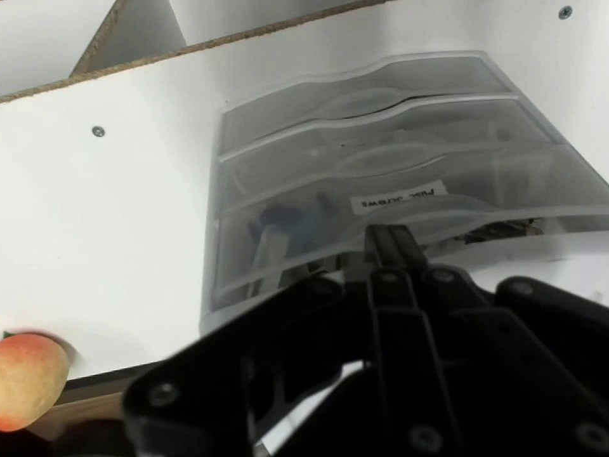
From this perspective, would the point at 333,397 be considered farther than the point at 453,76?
No

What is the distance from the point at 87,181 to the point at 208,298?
7.62 inches

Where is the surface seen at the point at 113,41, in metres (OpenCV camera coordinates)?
(-0.142, -0.139, 0.349)

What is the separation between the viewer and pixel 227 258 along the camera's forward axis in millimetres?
198

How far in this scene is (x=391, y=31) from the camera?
0.277 metres

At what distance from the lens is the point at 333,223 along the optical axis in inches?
7.63

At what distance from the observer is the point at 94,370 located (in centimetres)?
48.4

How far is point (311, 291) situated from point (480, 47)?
0.240m

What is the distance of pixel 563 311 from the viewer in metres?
0.109

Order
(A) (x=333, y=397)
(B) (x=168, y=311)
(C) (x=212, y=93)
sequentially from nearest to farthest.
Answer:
1. (A) (x=333, y=397)
2. (C) (x=212, y=93)
3. (B) (x=168, y=311)

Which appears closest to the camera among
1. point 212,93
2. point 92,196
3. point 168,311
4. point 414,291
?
point 414,291

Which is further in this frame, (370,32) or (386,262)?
(370,32)

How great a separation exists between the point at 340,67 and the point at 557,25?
0.134 metres

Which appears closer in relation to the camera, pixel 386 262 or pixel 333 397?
pixel 333 397

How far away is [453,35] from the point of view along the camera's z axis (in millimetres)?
282

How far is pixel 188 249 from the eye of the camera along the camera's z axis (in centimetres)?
37.9

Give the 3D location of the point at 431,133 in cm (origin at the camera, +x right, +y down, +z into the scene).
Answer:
(6.2, -4.6, 22.6)

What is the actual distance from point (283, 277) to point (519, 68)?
0.741ft

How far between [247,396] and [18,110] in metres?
0.285

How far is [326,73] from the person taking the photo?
292 millimetres

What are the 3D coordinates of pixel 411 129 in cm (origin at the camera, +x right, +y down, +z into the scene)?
(5.3, -5.0, 23.2)

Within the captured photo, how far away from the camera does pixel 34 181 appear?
326 millimetres

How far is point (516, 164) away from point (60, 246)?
13.03 inches
